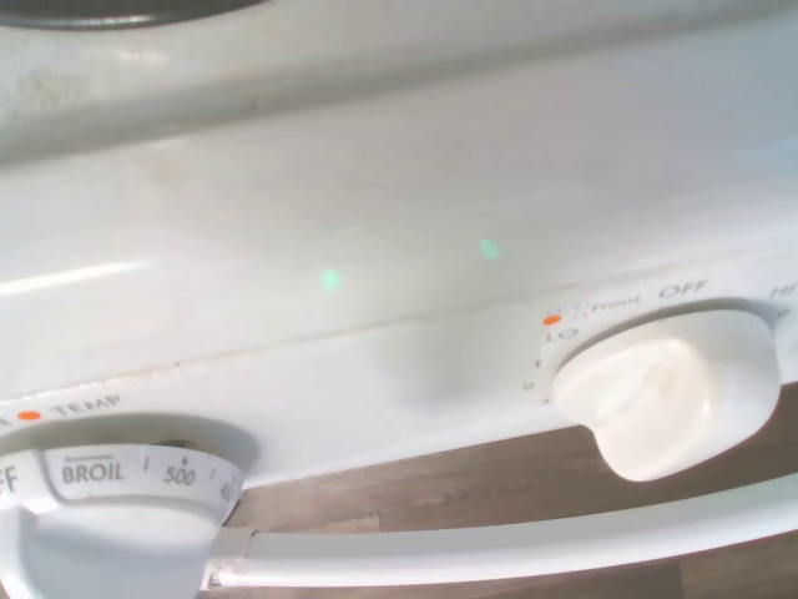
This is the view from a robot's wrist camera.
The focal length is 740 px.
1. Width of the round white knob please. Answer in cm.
4.6 cm
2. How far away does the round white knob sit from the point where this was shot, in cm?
15.4 cm
